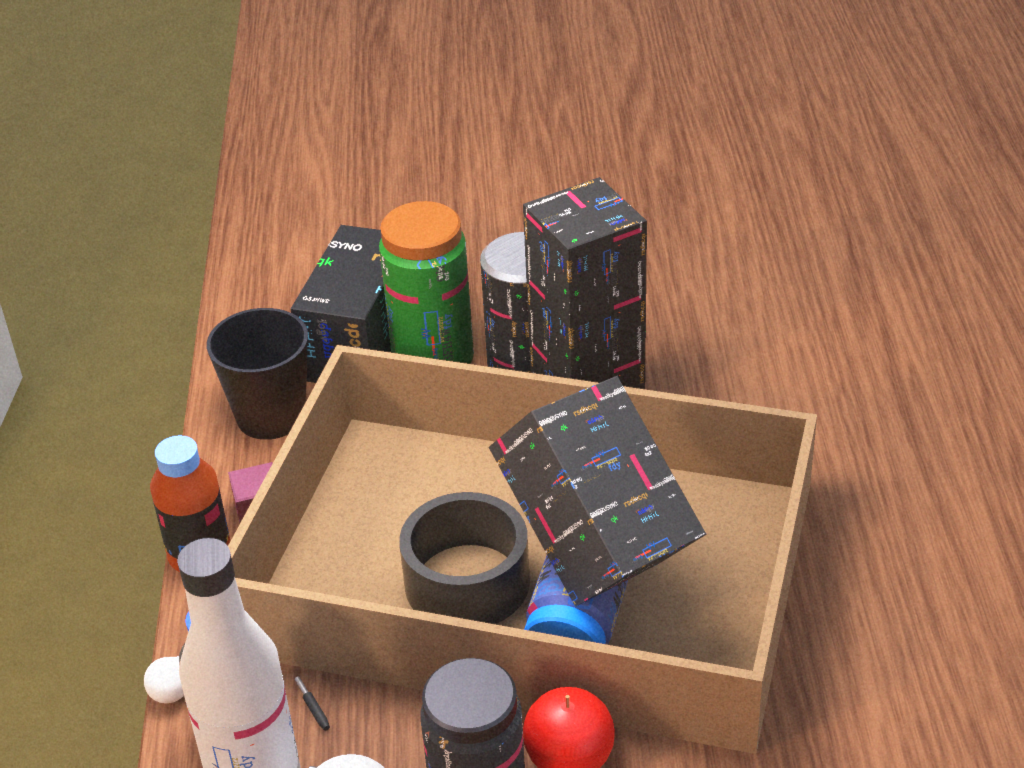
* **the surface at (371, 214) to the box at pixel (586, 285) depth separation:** 0.4 meters
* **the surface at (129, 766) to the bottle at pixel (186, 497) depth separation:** 0.9 meters
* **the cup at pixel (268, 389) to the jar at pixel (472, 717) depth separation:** 0.3 meters
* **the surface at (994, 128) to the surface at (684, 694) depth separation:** 0.6 meters
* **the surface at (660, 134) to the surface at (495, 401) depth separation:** 0.4 meters
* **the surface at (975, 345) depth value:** 1.4 meters
